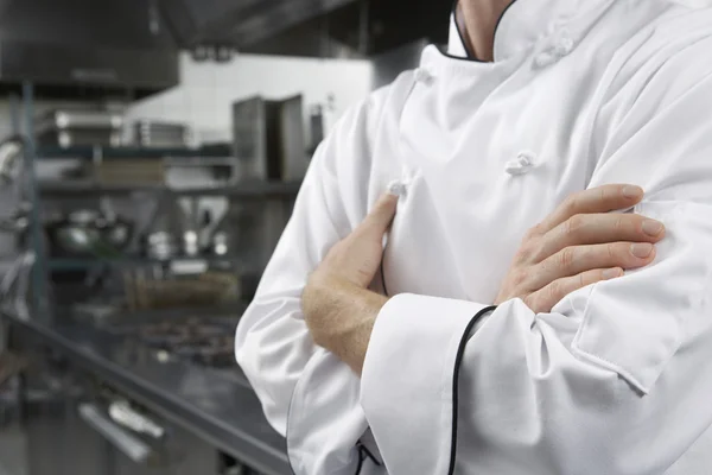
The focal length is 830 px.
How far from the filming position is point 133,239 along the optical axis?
9.62ft

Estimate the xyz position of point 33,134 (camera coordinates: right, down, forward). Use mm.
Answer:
(-1263, -403, 3264)

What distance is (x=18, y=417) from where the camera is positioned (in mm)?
3131

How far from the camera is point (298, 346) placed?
0.96 metres

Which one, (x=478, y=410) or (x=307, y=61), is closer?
(x=478, y=410)

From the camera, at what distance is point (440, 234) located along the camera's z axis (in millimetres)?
938

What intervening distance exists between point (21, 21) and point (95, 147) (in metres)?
0.50

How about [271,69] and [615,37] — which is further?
[271,69]

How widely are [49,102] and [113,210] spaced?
0.49 m

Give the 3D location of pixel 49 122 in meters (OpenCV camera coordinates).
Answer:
(-1.17, -0.44, 3.17)

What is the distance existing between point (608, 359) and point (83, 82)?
9.12 feet

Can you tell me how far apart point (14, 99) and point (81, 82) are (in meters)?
1.33

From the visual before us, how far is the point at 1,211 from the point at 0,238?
0.48 ft

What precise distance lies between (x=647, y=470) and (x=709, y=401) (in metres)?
0.07

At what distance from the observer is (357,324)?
32.8 inches

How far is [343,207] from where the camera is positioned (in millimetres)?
1073

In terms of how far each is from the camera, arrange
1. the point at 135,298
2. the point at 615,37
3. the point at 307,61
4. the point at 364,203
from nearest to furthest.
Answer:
the point at 615,37, the point at 364,203, the point at 307,61, the point at 135,298

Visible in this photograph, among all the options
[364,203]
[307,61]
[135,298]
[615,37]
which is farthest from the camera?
[135,298]

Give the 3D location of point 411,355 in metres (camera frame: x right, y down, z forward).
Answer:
(0.05, 0.10, 0.72)

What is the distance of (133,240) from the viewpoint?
115 inches

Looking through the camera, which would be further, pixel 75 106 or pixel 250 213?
pixel 75 106

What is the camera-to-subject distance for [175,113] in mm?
2775

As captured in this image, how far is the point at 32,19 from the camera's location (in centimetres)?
293
